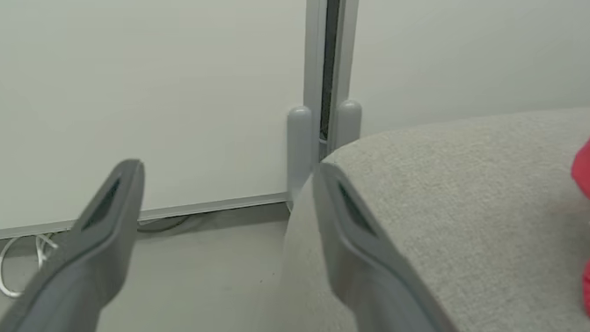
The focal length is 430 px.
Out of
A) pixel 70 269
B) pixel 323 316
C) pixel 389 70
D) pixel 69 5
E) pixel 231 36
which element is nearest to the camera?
pixel 70 269

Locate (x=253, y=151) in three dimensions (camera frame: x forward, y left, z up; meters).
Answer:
(0.696, 0.069, 0.023)

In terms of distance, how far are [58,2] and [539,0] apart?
682 millimetres

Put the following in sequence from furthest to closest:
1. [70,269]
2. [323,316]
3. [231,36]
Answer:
[231,36]
[323,316]
[70,269]

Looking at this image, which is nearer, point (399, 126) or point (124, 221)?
point (124, 221)

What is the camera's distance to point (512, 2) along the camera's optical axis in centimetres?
66.6

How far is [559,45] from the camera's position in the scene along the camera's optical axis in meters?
0.729

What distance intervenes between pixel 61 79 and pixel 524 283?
0.568 meters

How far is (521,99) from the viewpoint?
2.528ft

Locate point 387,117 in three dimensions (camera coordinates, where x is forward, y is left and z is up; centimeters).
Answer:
(72.6, -14.6, 7.9)

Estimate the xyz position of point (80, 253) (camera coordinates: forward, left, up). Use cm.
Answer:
(7.4, 3.9, -1.6)

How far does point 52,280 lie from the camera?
68 mm

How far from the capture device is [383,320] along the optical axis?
71 millimetres

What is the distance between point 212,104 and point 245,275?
0.922 feet

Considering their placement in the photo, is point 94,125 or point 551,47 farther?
point 551,47

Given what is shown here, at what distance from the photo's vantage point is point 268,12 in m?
0.582

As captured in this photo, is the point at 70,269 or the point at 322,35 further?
the point at 322,35

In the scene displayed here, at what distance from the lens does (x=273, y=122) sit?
0.676 metres

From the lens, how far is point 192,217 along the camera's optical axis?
31.74 inches

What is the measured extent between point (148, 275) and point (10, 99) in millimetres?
345

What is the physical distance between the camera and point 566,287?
0.229 meters

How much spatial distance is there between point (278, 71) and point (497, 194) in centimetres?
40.2

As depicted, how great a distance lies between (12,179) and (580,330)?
0.689m
